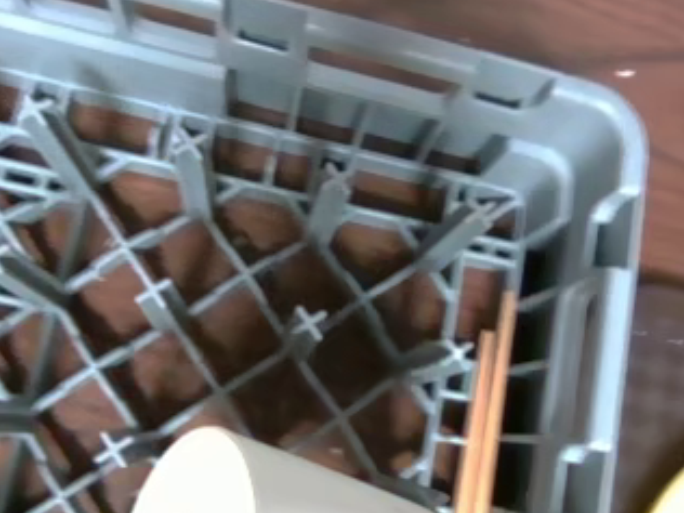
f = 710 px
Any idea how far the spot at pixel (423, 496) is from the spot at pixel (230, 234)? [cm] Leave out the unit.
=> 14.6
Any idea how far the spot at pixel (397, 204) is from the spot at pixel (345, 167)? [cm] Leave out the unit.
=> 3.1
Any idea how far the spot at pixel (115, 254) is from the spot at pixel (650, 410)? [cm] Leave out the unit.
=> 26.6
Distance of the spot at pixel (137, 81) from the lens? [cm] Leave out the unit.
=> 31.2
